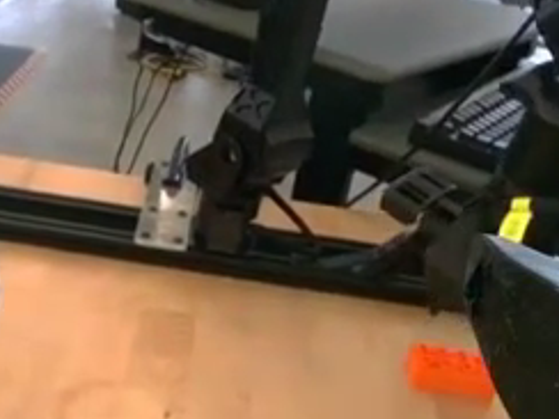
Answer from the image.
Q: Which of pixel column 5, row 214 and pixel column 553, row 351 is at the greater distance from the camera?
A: Pixel column 5, row 214
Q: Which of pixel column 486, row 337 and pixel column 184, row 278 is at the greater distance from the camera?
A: Pixel column 184, row 278
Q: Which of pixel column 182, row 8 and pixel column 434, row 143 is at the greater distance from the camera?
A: Pixel column 182, row 8
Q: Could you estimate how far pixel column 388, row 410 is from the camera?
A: 0.586m
